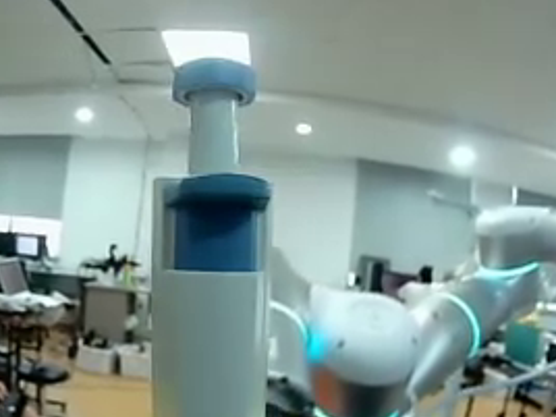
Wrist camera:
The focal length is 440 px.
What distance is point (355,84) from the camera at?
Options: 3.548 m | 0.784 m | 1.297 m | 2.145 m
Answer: 3.548 m
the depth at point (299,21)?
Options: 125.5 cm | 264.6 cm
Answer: 264.6 cm
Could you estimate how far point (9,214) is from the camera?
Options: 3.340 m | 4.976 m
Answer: 4.976 m
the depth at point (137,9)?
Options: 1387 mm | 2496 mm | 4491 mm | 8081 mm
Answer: 2496 mm
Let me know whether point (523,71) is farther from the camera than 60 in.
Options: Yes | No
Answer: Yes
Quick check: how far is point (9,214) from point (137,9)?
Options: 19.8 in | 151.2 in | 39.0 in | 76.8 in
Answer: 151.2 in
